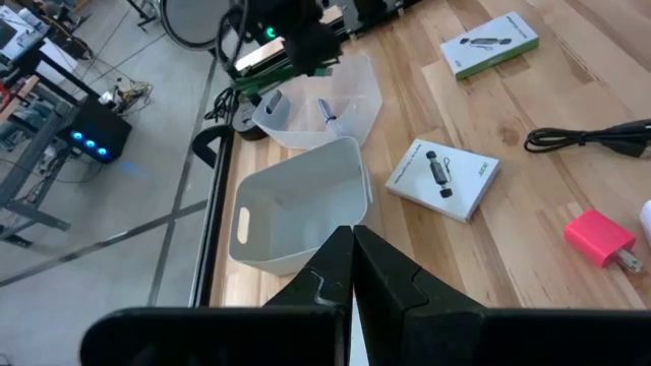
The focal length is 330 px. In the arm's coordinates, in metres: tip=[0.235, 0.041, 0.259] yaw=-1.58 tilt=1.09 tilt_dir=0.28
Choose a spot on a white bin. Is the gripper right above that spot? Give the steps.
White bin: at (295, 207)
Going straight down, the gripper lands: below the picture
Offset right in the picture ≈ -0.213 m
Offset up in the picture ≈ 0.241 m
Picture right, in the arm's axes = (cos(yaw), sin(yaw)) = (cos(-1.58), sin(-1.58)) = (-0.009, -1.000)
Picture up, in the arm's axes = (-sin(yaw), cos(yaw)) = (1.000, -0.009)
Move = offset right × picture right + offset up × picture up = -0.213 × (-0.009, -1.000) + 0.241 × (1.000, -0.009) = (0.243, 0.211) m
New position = tip + move = (0.235, 0.041) + (0.243, 0.211) = (0.478, 0.252) m
Distance to move = √(0.243² + 0.211²) = 0.322 m
Lined up (within 0.02 m)? 0.322 ≥ 0.02, so no
